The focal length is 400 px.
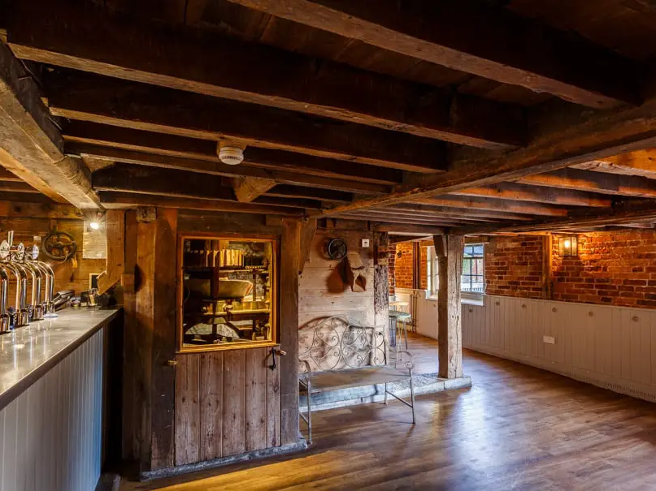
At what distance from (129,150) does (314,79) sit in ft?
3.35

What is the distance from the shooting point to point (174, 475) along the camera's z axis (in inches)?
113

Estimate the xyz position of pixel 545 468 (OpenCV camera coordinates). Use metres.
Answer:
(1.60, 1.65, 3.04)

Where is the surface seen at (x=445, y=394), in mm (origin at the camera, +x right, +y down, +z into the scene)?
(1341, 1712, 4711)

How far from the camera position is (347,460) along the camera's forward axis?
10.3 ft

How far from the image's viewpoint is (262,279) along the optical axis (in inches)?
147

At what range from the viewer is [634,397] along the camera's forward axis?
4.68m

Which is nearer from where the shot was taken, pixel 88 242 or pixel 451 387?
pixel 88 242

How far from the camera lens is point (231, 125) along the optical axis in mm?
1381

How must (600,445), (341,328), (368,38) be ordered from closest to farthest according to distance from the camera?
(368,38) → (600,445) → (341,328)

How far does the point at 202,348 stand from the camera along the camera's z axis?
3079 millimetres

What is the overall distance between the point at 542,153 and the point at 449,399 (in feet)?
12.2

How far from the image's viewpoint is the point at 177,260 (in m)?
3.01

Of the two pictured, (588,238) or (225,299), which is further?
(588,238)

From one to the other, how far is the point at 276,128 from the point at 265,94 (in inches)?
15.0

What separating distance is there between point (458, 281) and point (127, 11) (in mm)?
4659

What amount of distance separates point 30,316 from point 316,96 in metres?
2.01

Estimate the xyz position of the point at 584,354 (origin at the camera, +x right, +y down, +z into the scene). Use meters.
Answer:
(3.25, 1.38, 5.27)

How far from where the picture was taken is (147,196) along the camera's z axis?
273 centimetres

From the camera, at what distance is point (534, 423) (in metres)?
3.87

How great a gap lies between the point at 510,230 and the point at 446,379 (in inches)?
75.9

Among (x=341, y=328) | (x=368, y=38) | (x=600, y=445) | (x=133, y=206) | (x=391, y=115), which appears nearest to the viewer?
(x=368, y=38)
